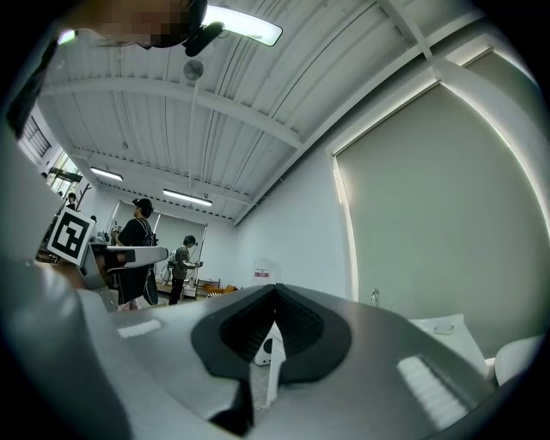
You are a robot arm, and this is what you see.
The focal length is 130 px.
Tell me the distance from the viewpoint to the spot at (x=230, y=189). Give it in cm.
Roughly 290.5 centimeters.

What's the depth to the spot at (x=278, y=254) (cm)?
180.3 centimeters.

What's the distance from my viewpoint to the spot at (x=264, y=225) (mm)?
Approximately 2506 millimeters.

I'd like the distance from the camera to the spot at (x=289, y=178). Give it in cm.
Around 212.4 centimeters.

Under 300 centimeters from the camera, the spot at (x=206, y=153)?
yes

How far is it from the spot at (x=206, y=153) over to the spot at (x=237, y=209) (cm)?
Roughly 209.9 centimeters.

